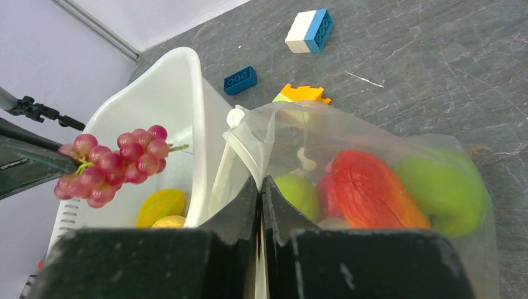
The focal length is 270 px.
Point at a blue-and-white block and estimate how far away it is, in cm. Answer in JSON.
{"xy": [312, 24], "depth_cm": 44.5}
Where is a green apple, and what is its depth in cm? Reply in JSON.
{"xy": [441, 179], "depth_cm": 23.7}
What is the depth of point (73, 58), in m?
0.790
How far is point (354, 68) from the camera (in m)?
0.402
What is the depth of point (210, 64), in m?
0.627
